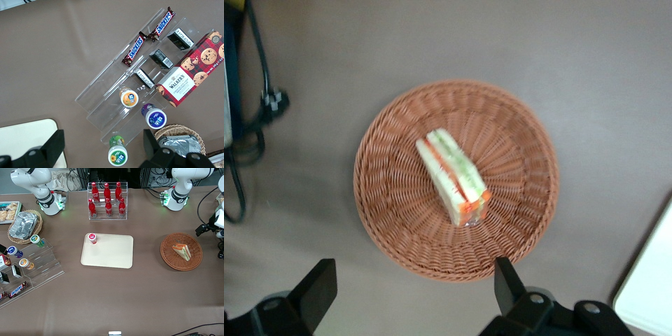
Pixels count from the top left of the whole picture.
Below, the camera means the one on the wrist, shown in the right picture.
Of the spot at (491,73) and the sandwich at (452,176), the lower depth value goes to the sandwich at (452,176).
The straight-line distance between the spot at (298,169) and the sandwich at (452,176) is 268 millimetres.
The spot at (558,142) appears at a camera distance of 434 millimetres.
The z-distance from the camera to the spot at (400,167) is 422 millimetres.
